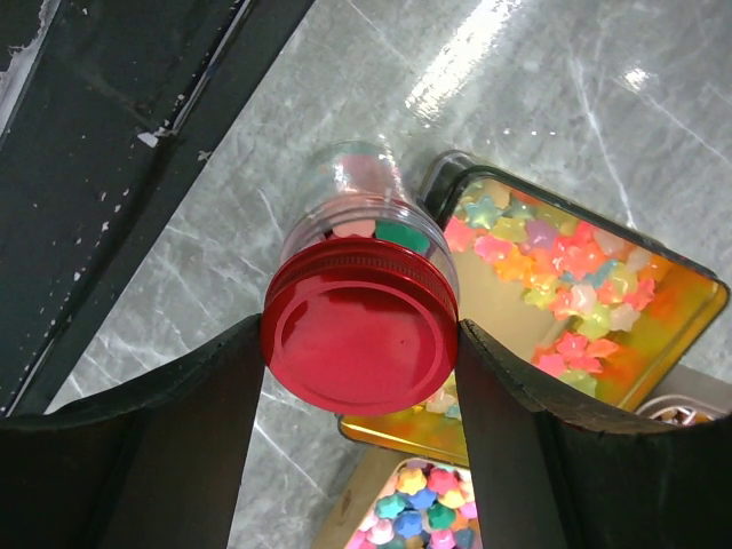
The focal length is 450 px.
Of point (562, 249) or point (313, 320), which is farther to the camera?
point (562, 249)

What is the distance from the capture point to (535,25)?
0.738ft

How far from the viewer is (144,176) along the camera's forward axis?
9.50 inches

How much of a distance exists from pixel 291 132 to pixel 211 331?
136mm

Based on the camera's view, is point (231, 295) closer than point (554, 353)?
Yes

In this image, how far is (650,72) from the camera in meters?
0.239

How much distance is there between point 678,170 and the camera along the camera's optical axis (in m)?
0.264

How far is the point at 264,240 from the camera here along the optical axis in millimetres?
263

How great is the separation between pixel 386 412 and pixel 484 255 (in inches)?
5.55

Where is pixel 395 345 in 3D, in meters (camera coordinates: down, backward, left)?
(0.023, -0.143, -0.006)

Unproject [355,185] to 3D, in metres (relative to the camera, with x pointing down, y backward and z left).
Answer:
(-0.035, -0.183, 0.008)

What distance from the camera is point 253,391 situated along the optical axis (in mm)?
132

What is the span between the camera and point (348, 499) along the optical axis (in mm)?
341

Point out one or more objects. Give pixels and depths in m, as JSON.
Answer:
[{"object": "jar", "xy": [365, 183], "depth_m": 0.185}, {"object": "red lid", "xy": [361, 337], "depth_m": 0.143}]

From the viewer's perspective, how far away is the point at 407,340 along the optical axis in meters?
0.142

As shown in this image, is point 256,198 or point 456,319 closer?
point 456,319

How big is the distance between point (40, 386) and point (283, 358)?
0.821 feet

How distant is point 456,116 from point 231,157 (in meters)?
0.123
